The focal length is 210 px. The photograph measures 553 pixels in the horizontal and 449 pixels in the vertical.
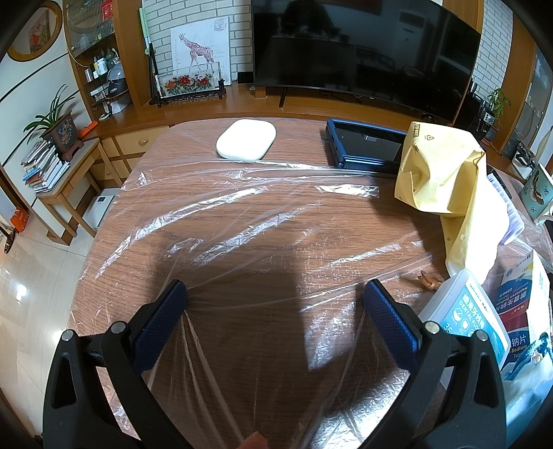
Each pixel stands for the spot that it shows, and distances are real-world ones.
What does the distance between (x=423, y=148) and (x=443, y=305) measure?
0.10 meters

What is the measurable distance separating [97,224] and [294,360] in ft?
5.32

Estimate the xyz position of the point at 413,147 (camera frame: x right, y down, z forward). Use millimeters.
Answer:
(91, -52, 111)

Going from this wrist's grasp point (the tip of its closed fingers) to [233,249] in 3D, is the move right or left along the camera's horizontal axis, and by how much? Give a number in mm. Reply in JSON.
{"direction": "left", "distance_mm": 25}

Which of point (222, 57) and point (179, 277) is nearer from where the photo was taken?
point (179, 277)

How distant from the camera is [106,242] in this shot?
127 millimetres

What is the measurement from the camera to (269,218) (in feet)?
0.46

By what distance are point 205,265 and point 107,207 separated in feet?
5.26

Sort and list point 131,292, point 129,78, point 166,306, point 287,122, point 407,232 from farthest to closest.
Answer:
point 129,78 > point 287,122 > point 407,232 > point 131,292 > point 166,306

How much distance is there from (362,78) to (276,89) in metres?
0.48

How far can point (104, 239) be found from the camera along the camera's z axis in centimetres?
12.8

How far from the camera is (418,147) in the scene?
108 millimetres

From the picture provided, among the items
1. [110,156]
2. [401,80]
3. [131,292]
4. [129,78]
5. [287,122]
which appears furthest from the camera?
[110,156]

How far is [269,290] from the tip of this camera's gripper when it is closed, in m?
0.02

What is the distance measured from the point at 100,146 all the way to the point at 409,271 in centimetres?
157.3

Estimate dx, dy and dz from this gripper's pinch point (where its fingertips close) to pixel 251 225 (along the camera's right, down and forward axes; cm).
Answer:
(-1.5, -3.5, 0.6)

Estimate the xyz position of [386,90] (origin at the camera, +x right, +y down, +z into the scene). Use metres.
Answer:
(0.590, -0.717, 0.839)

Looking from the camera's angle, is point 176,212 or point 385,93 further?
point 385,93

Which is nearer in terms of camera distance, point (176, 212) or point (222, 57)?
point (176, 212)

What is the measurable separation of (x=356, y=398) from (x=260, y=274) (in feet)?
0.29

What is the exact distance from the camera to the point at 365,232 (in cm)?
13.4

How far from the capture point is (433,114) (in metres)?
0.87

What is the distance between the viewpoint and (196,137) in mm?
200

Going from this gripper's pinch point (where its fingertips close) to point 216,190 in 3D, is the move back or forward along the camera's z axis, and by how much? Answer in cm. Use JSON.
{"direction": "forward", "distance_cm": 2.4}

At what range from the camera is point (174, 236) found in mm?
131

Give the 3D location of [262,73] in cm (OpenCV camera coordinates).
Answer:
(-6.0, -74.5, 84.3)

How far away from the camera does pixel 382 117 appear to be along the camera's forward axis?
35.55 inches
